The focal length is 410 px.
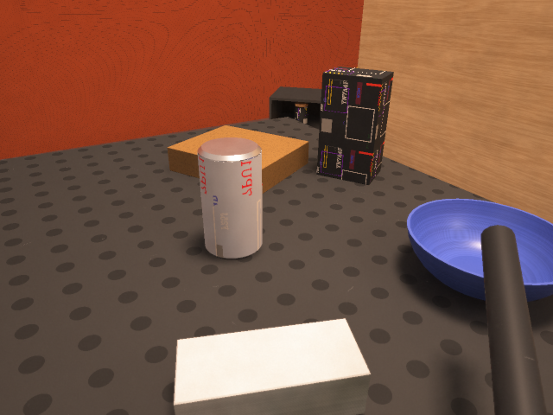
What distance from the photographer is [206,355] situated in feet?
0.927

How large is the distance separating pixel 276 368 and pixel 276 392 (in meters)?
0.016

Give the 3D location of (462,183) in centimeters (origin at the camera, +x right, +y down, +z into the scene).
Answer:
(40.9, -5.3, 88.5)

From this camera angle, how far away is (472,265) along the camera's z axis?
17.38 inches

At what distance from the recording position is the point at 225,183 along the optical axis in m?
0.409

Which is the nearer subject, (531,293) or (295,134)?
(531,293)

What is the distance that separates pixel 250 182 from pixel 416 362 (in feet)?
0.738

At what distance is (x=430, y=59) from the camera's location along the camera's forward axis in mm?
879

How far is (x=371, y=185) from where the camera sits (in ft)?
2.100

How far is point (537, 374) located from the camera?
193 mm

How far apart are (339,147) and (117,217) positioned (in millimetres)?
338

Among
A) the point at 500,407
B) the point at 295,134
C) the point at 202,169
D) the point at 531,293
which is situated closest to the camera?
the point at 500,407

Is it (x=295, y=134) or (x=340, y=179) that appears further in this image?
(x=295, y=134)

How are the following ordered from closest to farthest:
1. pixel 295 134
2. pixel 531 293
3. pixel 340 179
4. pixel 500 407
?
1. pixel 500 407
2. pixel 531 293
3. pixel 340 179
4. pixel 295 134

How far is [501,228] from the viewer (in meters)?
0.273

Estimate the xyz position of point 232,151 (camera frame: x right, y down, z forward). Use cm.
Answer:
(-4.4, -5.6, 41.0)

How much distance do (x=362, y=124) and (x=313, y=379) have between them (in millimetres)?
426

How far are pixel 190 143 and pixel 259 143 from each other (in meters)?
0.114

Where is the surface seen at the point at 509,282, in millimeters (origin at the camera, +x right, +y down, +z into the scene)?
(137, 44, 235)

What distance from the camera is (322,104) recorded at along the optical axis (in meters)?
0.621

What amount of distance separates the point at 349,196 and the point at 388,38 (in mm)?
551

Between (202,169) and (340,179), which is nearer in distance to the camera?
(202,169)

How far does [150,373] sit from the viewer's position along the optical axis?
320 mm
